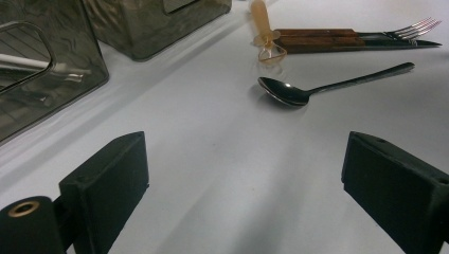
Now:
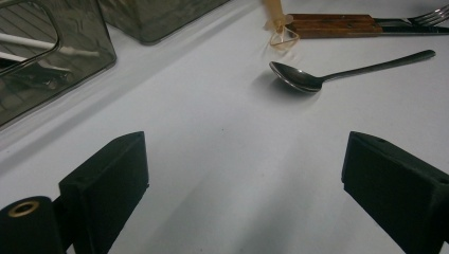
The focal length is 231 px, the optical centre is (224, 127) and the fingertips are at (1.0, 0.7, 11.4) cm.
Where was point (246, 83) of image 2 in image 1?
[235, 97]
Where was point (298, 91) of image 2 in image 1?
[286, 105]
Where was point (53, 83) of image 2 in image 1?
[48, 99]
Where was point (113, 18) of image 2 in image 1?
[105, 36]
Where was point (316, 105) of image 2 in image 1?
[304, 117]
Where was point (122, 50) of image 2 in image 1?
[114, 67]
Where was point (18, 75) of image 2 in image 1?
[14, 94]
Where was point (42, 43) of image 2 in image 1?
[36, 62]
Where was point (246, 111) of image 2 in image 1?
[236, 125]
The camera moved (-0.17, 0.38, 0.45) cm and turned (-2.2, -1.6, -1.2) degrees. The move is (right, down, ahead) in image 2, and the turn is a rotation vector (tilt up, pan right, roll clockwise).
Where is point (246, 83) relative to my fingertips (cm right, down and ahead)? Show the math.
Same point in image 1: (235, 97)
Lens distortion: small
Without the rotation = (235, 97) rotated by (2.2, 1.6, 1.2) degrees = (242, 88)
Parallax in y = 88 - 83 = 5 px, too small to triangulate
Depth by eye ≈ 18.3 cm
Right of the camera = (x - centre x) * depth / focal length = (246 - 224) * 18.3 / 231 = 1.7 cm
Down from the camera = (y - centre y) * depth / focal length = (83 - 127) * 18.3 / 231 = -3.5 cm
Offset = (right, down, depth) - fingertips = (1.7, -3.5, 18.3) - (1.0, 0.7, 11.4) = (0.7, -4.2, 6.9) cm
Between the fingers? no
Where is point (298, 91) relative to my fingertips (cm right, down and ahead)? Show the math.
Same point in image 1: (286, 105)
Lens distortion: small
Without the rotation = (286, 105) rotated by (2.2, 1.6, 1.2) degrees = (294, 97)
Parallax in y = 97 - 91 = 6 px, too small to triangulate
Depth by eye ≈ 18.1 cm
Right of the camera = (x - centre x) * depth / focal length = (298 - 224) * 18.1 / 231 = 5.8 cm
Down from the camera = (y - centre y) * depth / focal length = (91 - 127) * 18.1 / 231 = -2.8 cm
Offset = (right, down, depth) - fingertips = (5.8, -2.8, 18.1) - (1.0, 0.7, 11.4) = (4.8, -3.5, 6.7) cm
Between the fingers? no
